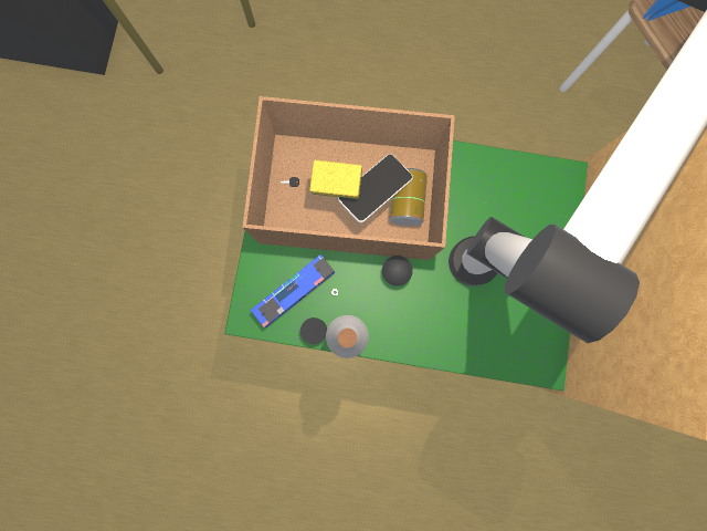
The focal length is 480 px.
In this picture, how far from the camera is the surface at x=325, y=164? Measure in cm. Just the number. 93.7
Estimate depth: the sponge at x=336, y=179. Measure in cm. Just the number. 93.5
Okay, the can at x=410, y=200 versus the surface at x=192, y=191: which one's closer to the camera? can at x=410, y=200
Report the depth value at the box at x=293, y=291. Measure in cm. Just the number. 100.5
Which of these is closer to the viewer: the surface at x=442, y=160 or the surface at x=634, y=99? surface at x=442, y=160
